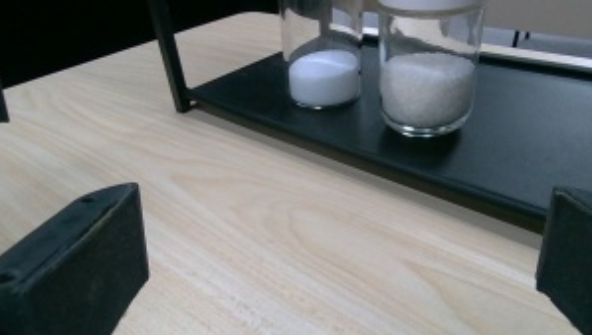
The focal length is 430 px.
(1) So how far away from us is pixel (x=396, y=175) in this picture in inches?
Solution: 10.3 in
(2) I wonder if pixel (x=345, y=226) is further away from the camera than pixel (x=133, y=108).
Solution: no
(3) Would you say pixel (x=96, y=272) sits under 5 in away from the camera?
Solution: yes
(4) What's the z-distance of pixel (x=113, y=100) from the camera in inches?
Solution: 15.5 in
